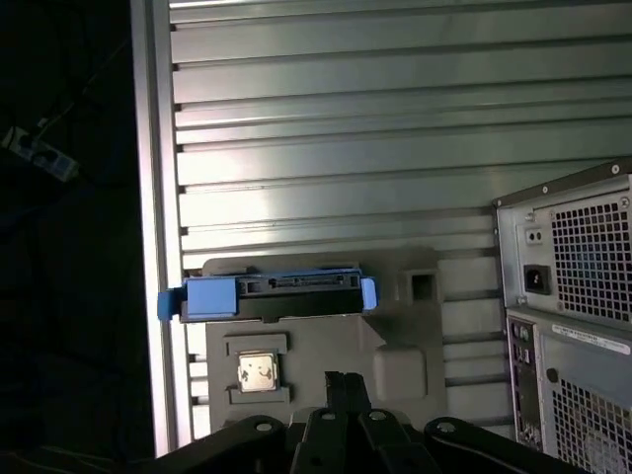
Q1. the depth at the grey fixture plate near (307, 346) (cm)? Just the number.
A1. 35.8

Q2. From the camera, how far is point (388, 292) (cm)? Just the number.
A2. 36.2

Q3. which of point (341, 73) and point (108, 317) does the camera see from farther away
A3. point (108, 317)

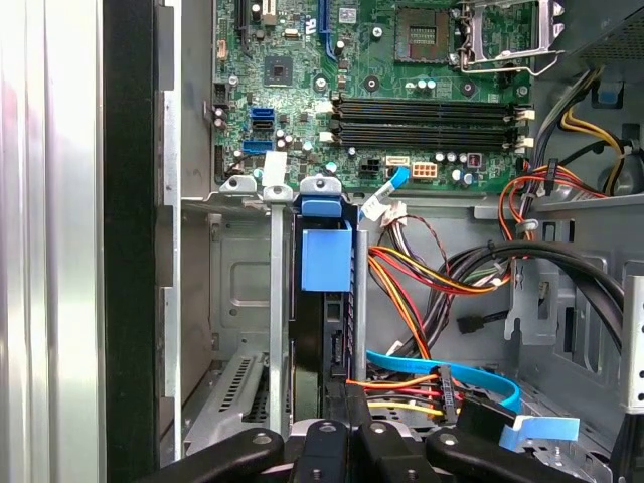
Q4. the depth at the disk near (324, 302) (cm)? Just the number.
A4. 17.3

Q5. From the camera, how far is point (274, 64) (cm)? Just the number.
A5. 30.0

Q6. which of point (347, 272) and point (411, 99) does the camera see from farther away
A6. point (411, 99)

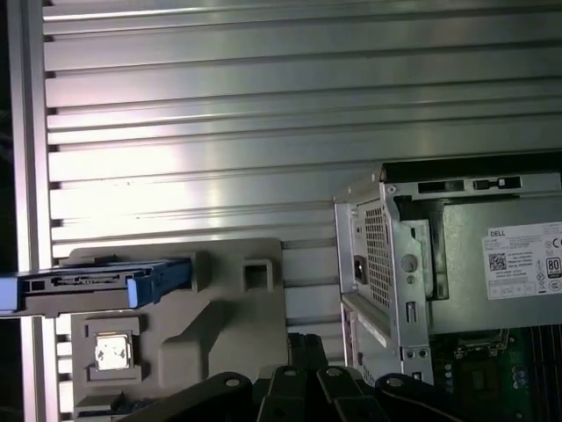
Q7. the depth at the open computer case near (386, 237) (cm)? Just the number.
A7. 19.9

Q8. From the camera, how far is point (283, 219) (cm)? Just the number.
A8. 36.5

Q9. which of point (517, 218) and the grey holder near (219, 316) does the camera see from farther away
A9. grey holder near (219, 316)

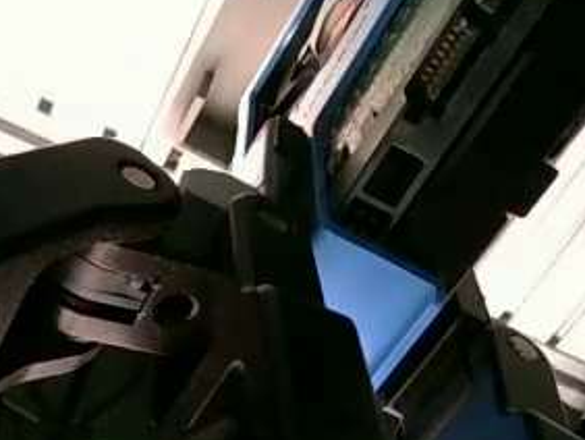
Q10. the depth at point (23, 3) (cm)? Just the number.
A10. 45.4

Q11. From the camera, how far is point (422, 250) (cm)? Just the number.
A11. 13.3

Q12. which of point (32, 185) and point (351, 239) does the camera see from farther away
A12. point (351, 239)

